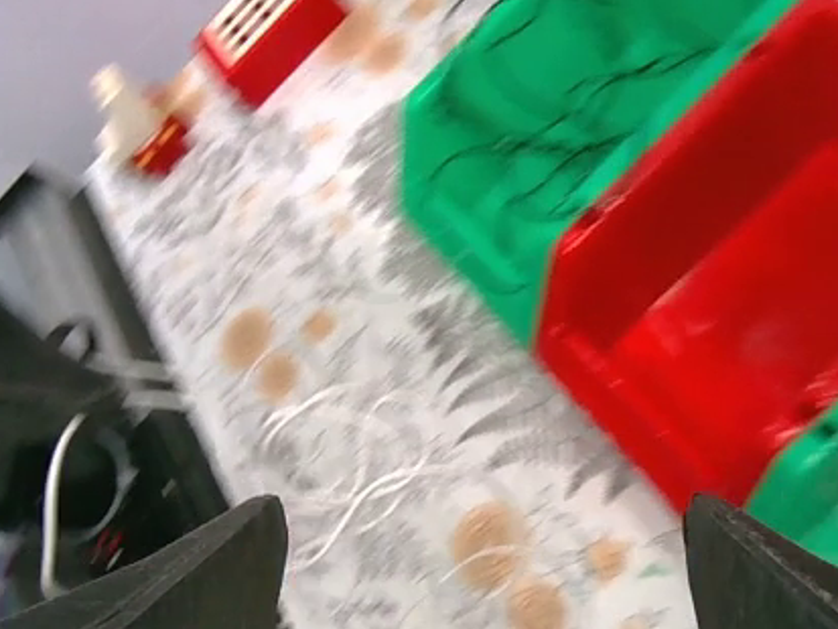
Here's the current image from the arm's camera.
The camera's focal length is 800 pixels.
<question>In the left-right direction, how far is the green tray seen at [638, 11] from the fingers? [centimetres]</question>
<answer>Right: 7.0 centimetres.</answer>
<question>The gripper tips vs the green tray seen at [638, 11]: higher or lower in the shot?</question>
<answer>Lower.</answer>
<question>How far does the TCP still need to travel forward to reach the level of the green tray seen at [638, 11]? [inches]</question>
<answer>12.2 inches.</answer>
